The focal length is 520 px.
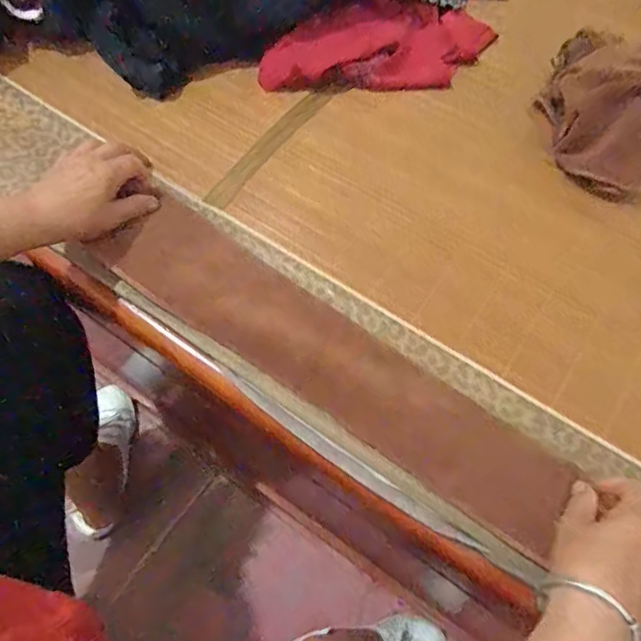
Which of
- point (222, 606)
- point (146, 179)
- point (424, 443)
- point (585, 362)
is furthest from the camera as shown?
point (222, 606)

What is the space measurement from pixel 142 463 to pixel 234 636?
29.8 centimetres

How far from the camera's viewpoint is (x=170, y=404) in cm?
88.1

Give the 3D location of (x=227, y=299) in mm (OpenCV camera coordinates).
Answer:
(-89, -20, 494)

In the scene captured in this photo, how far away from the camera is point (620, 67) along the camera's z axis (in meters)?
0.556

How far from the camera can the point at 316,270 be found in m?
0.517

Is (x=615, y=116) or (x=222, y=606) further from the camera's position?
(x=222, y=606)

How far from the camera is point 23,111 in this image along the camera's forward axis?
0.593 m

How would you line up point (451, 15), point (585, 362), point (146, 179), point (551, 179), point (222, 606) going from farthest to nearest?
1. point (222, 606)
2. point (451, 15)
3. point (551, 179)
4. point (146, 179)
5. point (585, 362)

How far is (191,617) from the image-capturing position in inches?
30.83

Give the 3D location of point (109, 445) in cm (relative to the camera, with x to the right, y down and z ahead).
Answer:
(-33.5, 19.9, 82.1)

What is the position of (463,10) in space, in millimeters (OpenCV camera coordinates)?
(199, -430, 715)

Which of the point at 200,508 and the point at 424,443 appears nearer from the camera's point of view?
the point at 424,443

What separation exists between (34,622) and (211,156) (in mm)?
460

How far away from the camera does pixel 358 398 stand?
0.453 metres

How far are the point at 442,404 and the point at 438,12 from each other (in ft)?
1.791

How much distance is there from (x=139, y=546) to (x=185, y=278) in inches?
20.88

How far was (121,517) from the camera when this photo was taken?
2.676ft

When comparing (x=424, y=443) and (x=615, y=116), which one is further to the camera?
(x=615, y=116)

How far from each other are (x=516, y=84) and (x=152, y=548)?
33.80 inches

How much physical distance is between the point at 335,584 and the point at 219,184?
2.064 feet

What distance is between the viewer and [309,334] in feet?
1.561

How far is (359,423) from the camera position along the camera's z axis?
447 millimetres
